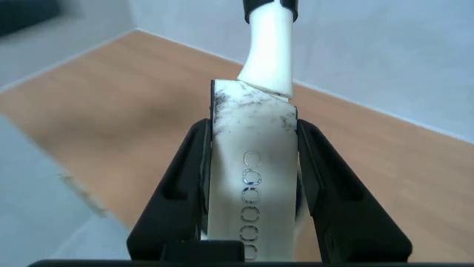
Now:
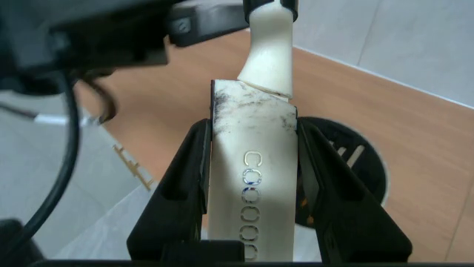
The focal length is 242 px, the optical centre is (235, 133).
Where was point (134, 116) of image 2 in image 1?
[86, 142]
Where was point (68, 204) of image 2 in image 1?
[15, 240]
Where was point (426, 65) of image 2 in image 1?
[366, 84]
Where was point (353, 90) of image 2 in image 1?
[305, 108]
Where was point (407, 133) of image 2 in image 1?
[353, 147]
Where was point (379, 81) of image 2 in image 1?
[328, 98]
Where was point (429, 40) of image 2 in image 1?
[365, 61]
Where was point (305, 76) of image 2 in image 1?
hidden
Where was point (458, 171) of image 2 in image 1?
[397, 181]
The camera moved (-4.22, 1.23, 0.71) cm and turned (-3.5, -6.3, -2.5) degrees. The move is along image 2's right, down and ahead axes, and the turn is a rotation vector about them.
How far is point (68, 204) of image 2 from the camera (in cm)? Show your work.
In image 1: (15, 240)
Lens distortion: small
Without the rotation = (15, 240) rotated by (3.5, 6.3, 2.5) degrees = (60, 207)
Parallax in x = 60 - 68 = -8 px, too small to triangulate
Depth ≈ 108.2 cm
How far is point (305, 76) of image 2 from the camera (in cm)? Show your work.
In image 1: hidden, so can't triangulate
Depth ≈ 70.7 cm
